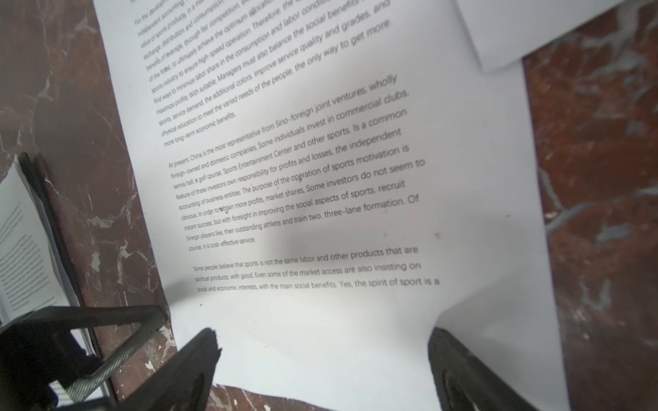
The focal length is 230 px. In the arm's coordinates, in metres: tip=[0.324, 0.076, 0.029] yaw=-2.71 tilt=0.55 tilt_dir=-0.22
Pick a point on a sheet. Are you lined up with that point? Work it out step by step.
Sheet: at (332, 151)
Going straight down, the gripper lands at: (337, 311)
Offset right in the picture ≈ -0.002 m
Offset up in the picture ≈ 0.072 m
Picture right, in the arm's axes = (cos(yaw), sin(yaw)) = (cos(-2.71), sin(-2.71)) = (-0.908, -0.418)
Picture up, in the arm's axes = (-sin(yaw), cos(yaw)) = (0.418, -0.908)
Move = offset right × picture right + offset up × picture up = -0.002 × (-0.908, -0.418) + 0.072 × (0.418, -0.908) = (0.032, -0.065) m
Goal = tip + move = (0.324, 0.076) + (0.032, -0.065) = (0.356, 0.011) m
Distance to move = √(0.032² + (-0.065)²) = 0.072 m
Lined up (within 0.02 m)? 0.072 ≥ 0.02, so no
